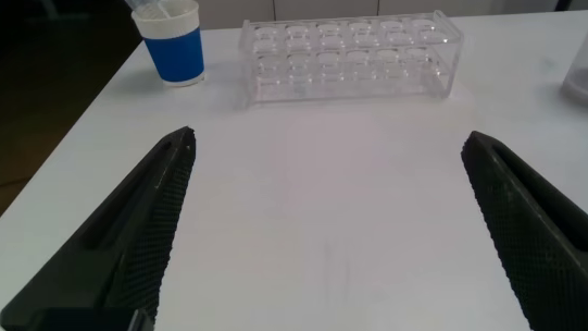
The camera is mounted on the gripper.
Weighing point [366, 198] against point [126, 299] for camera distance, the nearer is point [126, 299].
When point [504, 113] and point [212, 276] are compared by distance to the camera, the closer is point [212, 276].
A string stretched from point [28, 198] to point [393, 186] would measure 33 centimeters.
